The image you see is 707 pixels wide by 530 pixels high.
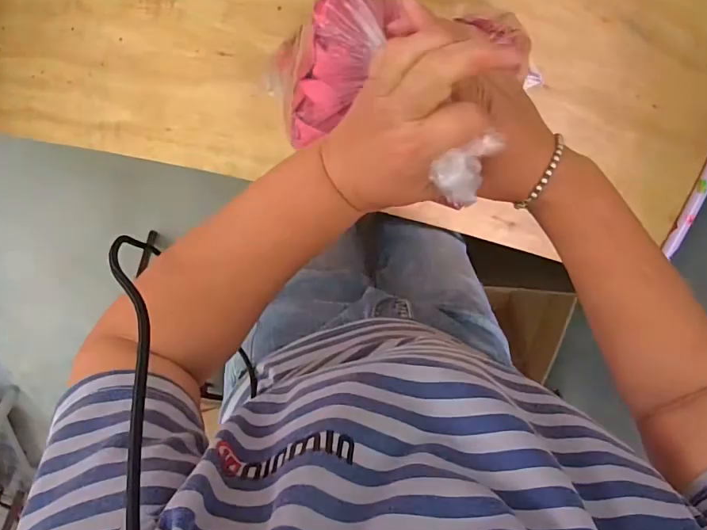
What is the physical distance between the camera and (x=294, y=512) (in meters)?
0.166

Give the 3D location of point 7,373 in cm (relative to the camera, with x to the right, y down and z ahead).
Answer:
(-144.4, 42.5, 162.3)

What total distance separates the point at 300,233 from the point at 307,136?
104 millimetres

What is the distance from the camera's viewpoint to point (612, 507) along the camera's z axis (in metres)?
0.175

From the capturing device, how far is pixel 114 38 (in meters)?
0.553

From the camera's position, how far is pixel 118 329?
11.53 inches

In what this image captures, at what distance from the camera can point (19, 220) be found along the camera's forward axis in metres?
1.264

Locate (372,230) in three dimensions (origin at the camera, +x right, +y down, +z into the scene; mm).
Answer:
(29, -53, 754)

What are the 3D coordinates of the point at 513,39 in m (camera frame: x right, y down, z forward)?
(0.118, -0.171, 0.325)

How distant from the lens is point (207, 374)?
31.7 centimetres

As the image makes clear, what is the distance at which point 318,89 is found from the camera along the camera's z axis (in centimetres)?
34.9

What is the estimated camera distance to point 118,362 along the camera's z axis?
11.47 inches

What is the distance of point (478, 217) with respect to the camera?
727 mm
